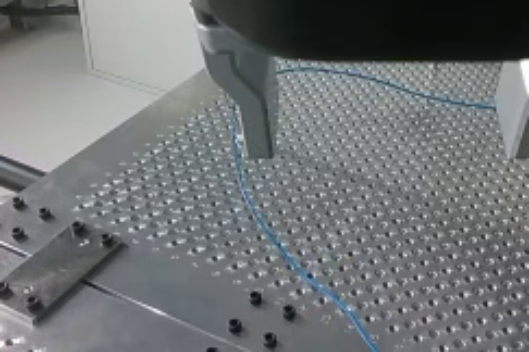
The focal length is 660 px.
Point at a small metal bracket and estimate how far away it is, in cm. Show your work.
Position in the image: (38, 283)
Endpoints: (5, 312), (105, 232)
Apparent size = √((105 - 5)² + (312 - 232)²) = 128 px
Physical size ≈ 9.8 cm
Distance = focal length · physical size / apparent size = 660 · 9.8 / 128 = 50.5 cm
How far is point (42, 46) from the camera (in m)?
2.260
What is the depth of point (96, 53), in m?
2.081
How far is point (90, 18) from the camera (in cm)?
202.6
